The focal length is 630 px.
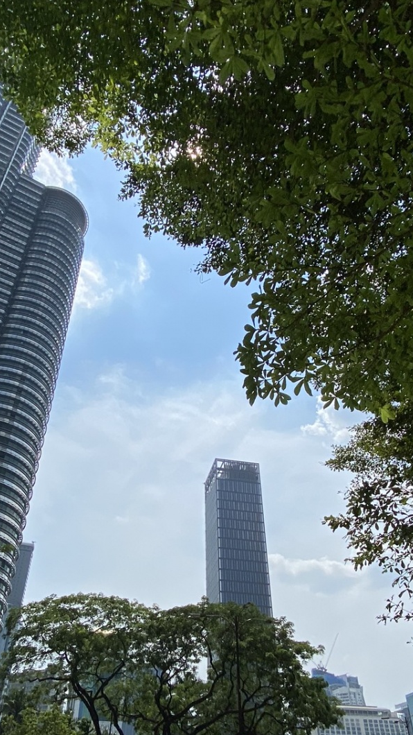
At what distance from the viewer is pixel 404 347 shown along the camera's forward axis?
4.74 metres

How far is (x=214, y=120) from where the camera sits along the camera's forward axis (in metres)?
6.62

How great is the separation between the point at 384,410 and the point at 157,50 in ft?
13.4

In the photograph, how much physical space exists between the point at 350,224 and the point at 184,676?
33.1m

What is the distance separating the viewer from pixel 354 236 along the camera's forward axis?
460 centimetres

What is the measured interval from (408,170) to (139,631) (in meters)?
32.4

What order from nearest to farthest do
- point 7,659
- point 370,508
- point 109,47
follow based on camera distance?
1. point 109,47
2. point 370,508
3. point 7,659

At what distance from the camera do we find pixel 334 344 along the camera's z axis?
195 inches

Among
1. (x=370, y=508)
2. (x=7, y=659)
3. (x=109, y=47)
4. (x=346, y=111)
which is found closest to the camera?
(x=346, y=111)

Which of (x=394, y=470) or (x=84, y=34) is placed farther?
(x=394, y=470)

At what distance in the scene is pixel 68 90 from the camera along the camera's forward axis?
7332 mm

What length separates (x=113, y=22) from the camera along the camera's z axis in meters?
5.95

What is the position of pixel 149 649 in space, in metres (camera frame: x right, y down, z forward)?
(-3.01, 15.00, 32.57)

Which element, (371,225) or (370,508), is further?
(370,508)

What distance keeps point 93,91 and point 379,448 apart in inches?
231

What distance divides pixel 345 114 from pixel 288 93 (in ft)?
6.61

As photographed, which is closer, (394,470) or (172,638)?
(394,470)

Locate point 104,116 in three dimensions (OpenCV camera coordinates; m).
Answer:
(-1.19, -2.97, 8.06)

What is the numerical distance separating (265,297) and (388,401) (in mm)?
1590

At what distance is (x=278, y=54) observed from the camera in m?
3.37

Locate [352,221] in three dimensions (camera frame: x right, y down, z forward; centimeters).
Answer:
(117, -114, 509)

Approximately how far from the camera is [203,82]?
22.3ft

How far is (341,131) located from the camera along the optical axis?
384 cm
